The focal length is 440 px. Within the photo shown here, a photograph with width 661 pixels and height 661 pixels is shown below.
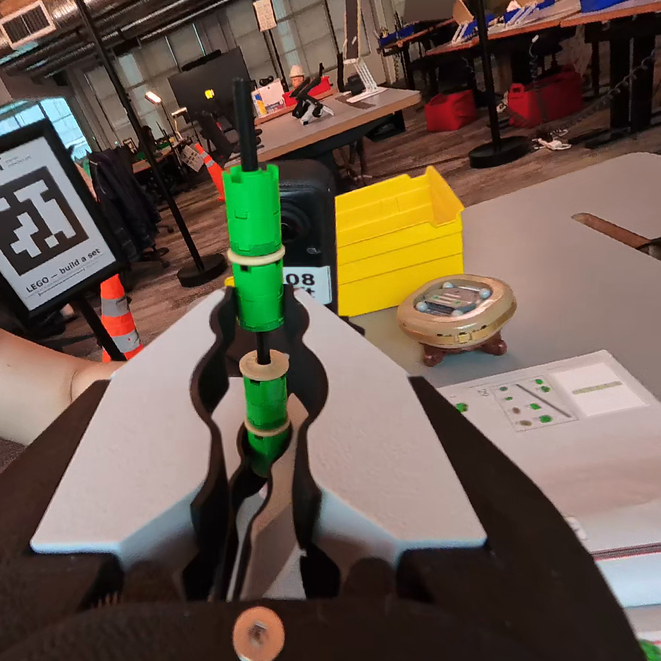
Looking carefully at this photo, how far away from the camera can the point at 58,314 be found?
3.062 metres

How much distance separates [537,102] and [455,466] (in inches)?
159.72

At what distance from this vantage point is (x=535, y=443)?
1.116 feet

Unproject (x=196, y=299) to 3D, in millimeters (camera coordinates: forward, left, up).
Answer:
(2711, 873, 201)

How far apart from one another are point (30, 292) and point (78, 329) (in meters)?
2.487

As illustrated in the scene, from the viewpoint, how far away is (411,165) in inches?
153.33

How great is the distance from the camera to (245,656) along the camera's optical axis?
49 millimetres

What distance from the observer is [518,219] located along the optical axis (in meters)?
0.668

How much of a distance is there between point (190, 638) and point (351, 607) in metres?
0.019

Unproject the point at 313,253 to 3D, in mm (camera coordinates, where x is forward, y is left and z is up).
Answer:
(216, 10, 38)

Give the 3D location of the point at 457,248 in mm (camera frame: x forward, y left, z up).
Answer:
(515, -135, 92)

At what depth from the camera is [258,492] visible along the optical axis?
0.547ft

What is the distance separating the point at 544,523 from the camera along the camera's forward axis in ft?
0.235

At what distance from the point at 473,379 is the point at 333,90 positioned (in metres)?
3.690

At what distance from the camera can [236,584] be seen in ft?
0.429

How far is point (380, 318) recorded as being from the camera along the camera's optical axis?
1.799 ft

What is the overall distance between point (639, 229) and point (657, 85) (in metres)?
3.675
